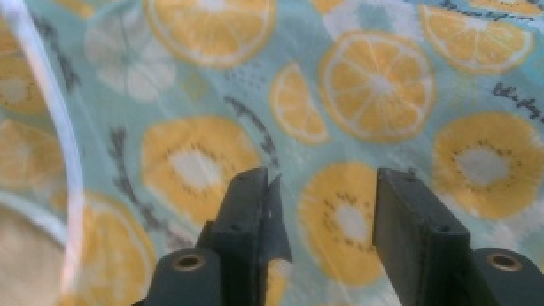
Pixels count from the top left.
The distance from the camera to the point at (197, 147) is 0.188 m.
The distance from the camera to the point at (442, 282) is 0.072 m.
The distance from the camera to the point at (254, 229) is 0.076 m.
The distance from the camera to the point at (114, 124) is 0.190 m.
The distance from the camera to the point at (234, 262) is 0.074 m.
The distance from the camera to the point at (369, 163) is 0.184 m.
